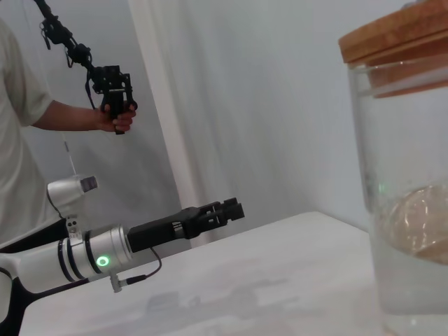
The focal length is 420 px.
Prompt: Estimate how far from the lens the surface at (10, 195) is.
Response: Roughly 102.7 cm from the viewpoint.

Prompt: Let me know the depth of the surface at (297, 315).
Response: It's roughly 51.1 cm from the lens.

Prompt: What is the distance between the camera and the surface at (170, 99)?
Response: I'd say 153.7 cm.

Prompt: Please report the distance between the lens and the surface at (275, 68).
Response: Close to 82.6 cm.

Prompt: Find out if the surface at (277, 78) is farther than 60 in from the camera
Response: no

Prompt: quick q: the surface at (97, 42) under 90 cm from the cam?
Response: no

